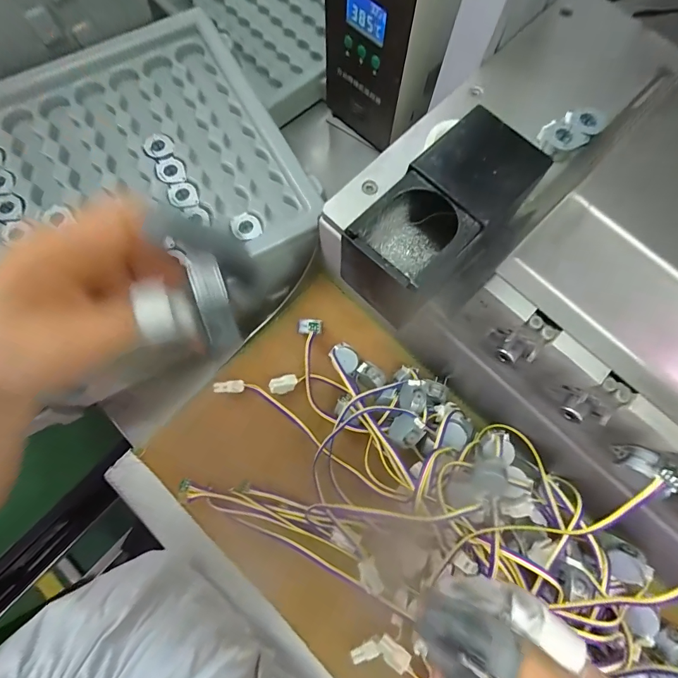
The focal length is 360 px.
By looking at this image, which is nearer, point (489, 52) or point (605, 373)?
point (605, 373)

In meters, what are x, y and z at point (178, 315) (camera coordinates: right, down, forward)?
(-0.067, -0.010, 0.153)

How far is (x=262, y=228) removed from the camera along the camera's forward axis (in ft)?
1.073

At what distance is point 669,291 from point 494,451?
5.88 inches

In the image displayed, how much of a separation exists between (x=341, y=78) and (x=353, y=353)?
1.131ft

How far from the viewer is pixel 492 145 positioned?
0.657 feet

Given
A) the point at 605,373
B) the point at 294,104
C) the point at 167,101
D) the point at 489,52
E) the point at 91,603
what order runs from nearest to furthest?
1. the point at 605,373
2. the point at 91,603
3. the point at 489,52
4. the point at 167,101
5. the point at 294,104

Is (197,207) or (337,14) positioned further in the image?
(337,14)

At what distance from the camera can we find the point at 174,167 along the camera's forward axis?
343 mm

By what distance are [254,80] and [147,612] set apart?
22.88 inches

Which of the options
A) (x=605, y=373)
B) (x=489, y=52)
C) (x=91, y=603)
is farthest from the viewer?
(x=489, y=52)

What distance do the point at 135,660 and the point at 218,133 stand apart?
0.401 meters

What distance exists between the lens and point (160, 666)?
186mm

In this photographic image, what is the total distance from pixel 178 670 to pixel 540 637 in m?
0.178

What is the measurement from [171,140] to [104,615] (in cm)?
37.6

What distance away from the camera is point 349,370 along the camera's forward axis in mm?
333

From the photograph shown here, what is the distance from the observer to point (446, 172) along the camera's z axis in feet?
0.644

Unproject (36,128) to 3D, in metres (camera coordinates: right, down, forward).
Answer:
(-0.296, -0.206, 0.357)

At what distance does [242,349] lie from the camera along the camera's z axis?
1.138 ft

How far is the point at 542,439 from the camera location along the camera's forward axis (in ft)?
0.997

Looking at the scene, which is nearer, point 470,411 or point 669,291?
point 669,291

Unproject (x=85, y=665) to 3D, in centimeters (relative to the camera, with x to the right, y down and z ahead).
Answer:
(-12.0, 15.5, 17.3)

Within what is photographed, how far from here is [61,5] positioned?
0.370m
